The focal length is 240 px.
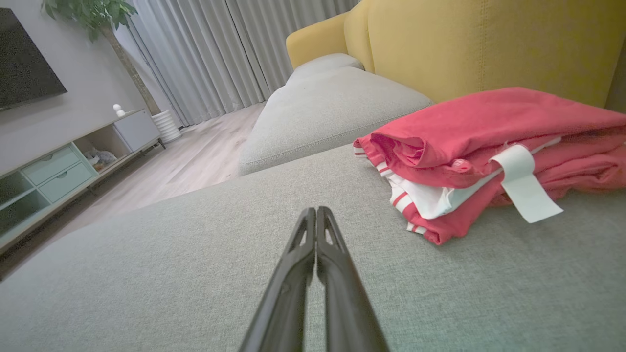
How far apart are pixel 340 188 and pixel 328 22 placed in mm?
2681

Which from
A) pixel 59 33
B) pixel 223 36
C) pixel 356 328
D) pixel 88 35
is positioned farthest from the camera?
pixel 223 36

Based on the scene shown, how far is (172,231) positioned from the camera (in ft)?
1.062

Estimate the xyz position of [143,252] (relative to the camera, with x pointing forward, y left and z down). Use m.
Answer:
(0.303, 0.217, 0.072)

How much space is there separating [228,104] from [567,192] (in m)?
3.898

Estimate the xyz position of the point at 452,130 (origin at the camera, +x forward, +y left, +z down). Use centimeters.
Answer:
(20.6, -12.0, -5.6)

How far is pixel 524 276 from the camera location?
0.152 meters

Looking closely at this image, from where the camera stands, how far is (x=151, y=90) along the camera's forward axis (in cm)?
311.2

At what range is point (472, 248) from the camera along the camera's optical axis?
177 mm

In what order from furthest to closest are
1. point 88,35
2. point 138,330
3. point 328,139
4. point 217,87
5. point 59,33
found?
point 217,87 > point 88,35 > point 59,33 > point 328,139 > point 138,330

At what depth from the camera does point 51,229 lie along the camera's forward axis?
1.699 m

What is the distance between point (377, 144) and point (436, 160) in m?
0.091

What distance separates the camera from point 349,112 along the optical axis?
628mm

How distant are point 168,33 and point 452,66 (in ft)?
12.560

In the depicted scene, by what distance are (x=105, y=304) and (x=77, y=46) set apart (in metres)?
3.401

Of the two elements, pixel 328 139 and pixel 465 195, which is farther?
pixel 328 139

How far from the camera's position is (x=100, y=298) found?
10.00 inches

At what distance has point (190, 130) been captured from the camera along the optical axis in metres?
3.298

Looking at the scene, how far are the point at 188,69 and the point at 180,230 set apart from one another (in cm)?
381.3

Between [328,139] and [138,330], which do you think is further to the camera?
[328,139]

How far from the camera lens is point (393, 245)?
198 millimetres

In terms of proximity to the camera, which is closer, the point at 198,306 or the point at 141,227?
the point at 198,306

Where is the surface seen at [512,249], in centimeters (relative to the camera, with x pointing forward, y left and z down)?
(16.8, -14.2, 3.8)
